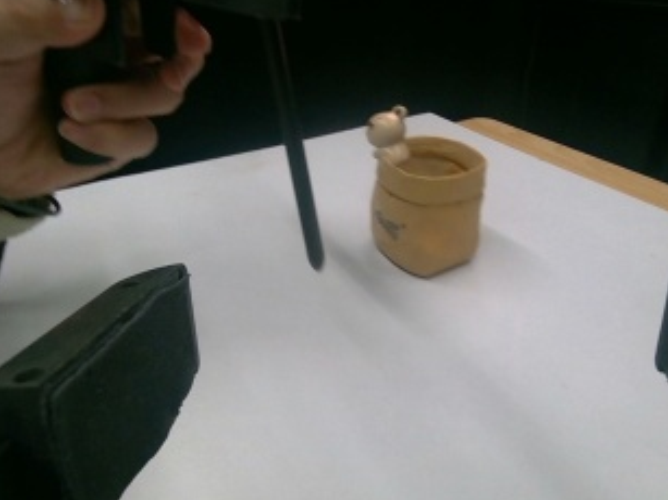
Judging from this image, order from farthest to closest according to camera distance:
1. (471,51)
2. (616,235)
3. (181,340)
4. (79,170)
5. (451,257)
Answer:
(471,51) > (616,235) > (451,257) > (79,170) > (181,340)

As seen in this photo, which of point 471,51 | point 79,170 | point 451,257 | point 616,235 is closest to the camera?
point 79,170

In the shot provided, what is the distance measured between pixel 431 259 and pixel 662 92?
4.590ft

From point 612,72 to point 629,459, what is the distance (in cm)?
145.2

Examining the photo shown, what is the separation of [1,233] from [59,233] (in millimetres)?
157

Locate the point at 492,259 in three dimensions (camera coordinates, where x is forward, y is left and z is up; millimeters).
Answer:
(345, -119, -7)

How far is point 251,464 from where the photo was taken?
0.220m

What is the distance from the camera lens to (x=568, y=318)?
286 millimetres

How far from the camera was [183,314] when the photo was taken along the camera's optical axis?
0.087 metres

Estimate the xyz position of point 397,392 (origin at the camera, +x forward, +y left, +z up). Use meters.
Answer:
(0.249, -0.034, -0.075)

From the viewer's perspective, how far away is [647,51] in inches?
49.30

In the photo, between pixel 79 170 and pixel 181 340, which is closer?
pixel 181 340

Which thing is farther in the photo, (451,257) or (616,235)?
(616,235)

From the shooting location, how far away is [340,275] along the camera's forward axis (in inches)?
13.40

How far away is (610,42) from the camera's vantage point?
1.284 m

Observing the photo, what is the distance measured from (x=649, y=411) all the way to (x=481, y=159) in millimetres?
177

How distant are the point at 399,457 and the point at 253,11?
0.636ft

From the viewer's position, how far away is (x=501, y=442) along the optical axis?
21.8 centimetres

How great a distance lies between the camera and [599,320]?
283mm

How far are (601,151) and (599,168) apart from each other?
1.110 meters

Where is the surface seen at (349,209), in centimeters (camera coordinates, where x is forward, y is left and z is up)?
(42.1, -1.5, 3.6)

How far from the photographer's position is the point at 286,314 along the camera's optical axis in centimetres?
30.7

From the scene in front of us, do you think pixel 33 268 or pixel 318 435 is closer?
pixel 318 435
